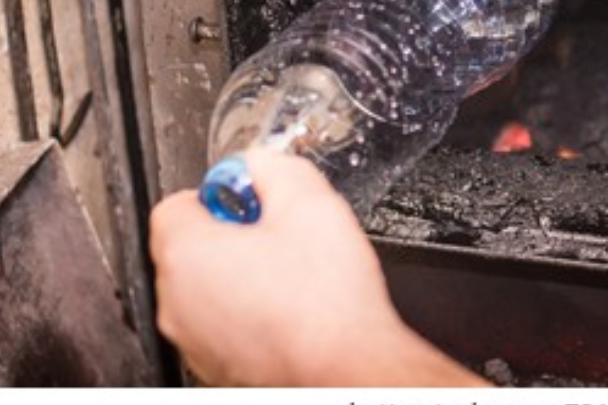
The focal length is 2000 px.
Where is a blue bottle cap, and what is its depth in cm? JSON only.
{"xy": [230, 191], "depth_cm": 90.5}
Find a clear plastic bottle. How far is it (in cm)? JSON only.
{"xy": [389, 57], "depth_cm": 114.7}
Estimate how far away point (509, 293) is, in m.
1.152
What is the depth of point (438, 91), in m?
1.193
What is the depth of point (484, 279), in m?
1.154
